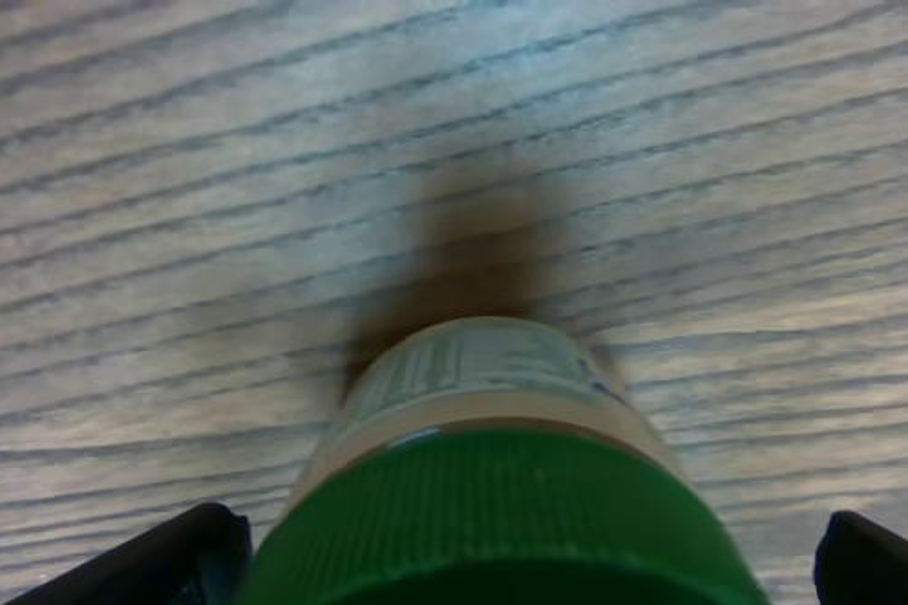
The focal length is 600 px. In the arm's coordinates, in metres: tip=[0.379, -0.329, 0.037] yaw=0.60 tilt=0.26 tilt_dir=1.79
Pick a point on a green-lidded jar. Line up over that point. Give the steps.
Green-lidded jar: at (496, 530)
Going straight down, the gripper lands at: (503, 441)
Error right in the picture ≈ -0.005 m
Error up in the picture ≈ 0.024 m (measured in the arm's xy plane; from this camera angle, the point appears below the landing spot)
Picture right, in the arm's axes = (cos(yaw), sin(yaw)) = (cos(0.60), sin(0.60)) = (0.825, 0.565)
Picture up, in the arm's axes = (-sin(yaw), cos(yaw)) = (-0.565, 0.825)
Move = error right * picture right + error up * picture up = -0.005 * (0.825, 0.565) + 0.024 * (-0.565, 0.825) = (-0.018, 0.017) m
Target = tip + move = (0.379, -0.329) + (-0.018, 0.017) = (0.361, -0.312) m
Distance to move = sqrt((-0.018)^2 + 0.017^2) = 0.025 m
Already lined up (within 0.02 m)? 0.025 >= 0.02, so no
